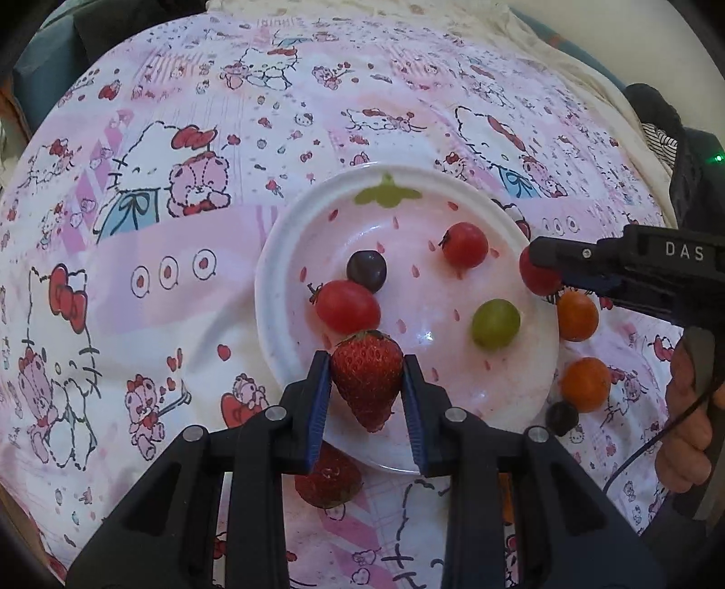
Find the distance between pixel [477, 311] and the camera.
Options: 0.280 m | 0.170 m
0.170 m
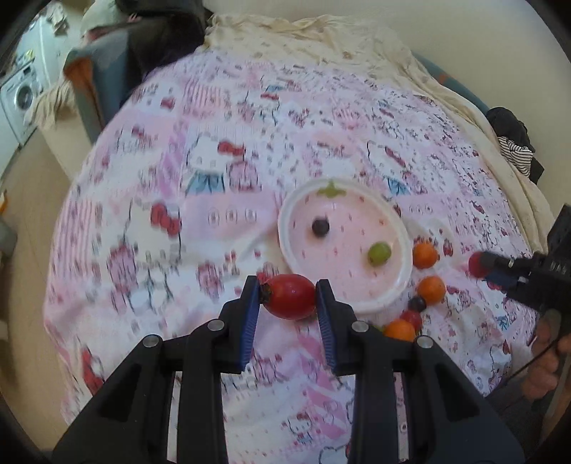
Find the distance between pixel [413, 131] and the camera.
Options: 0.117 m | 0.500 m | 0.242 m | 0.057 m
0.500 m
